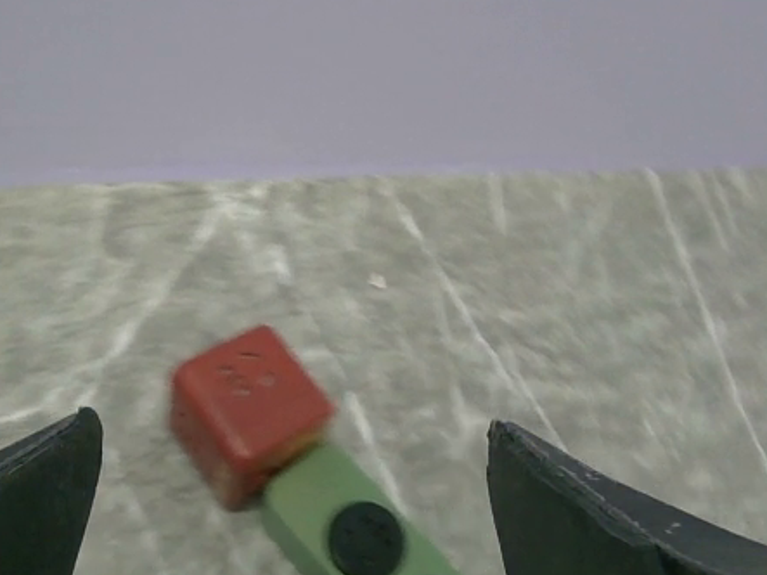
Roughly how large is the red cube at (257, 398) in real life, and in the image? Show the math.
True size ≈ 6.8 cm
Endpoints: (189, 453), (300, 365)
Size in the image = √((300 − 189)² + (453 − 365)²) = 142 px
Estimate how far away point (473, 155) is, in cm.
49.0
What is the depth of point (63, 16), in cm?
33.6
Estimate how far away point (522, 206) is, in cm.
49.2
